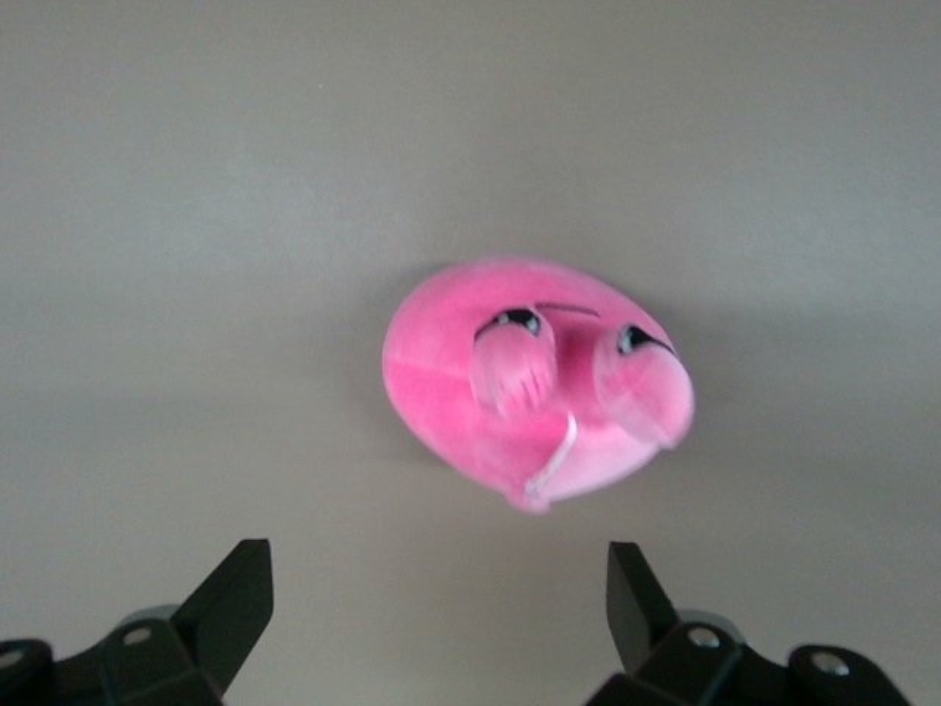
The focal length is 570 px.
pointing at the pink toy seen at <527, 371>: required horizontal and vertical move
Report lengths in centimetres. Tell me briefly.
3.3 centimetres to the right and 4.9 centimetres up.
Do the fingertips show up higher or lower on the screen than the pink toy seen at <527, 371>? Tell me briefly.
In the picture, the fingertips appear lower than the pink toy seen at <527, 371>.
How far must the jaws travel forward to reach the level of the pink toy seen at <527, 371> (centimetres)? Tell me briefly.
Estimated 9.3 centimetres.
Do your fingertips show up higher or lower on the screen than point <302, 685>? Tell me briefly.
In the camera image, the fingertips appear higher than point <302, 685>.
